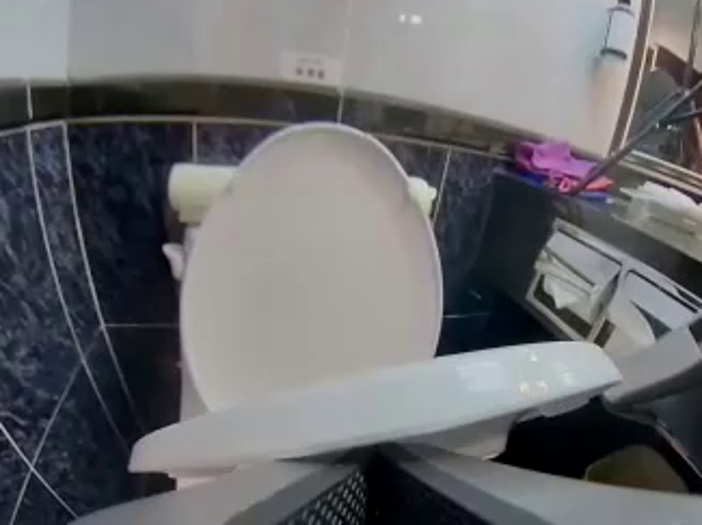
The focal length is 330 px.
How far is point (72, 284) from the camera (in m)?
0.46
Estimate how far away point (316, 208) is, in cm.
39.4
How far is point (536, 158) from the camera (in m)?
0.61
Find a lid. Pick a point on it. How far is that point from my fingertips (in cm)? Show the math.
Where the fingertips would meet: pixel (395, 428), depth ~ 11.0 cm
Lid: pixel (314, 273), depth ~ 41.3 cm
Ahead = object depth - fingertip depth = 41.3 - 11.0 = 30.3 cm
Right of the fingertips ~ -8.3 cm
Down from the fingertips ~ -6.0 cm
Straight-line distance = sqrt(ahead**2 + right**2 + down**2) = sqrt(30.3**2 + (-8.3)**2 + (-6.0)**2) = 32.0 cm
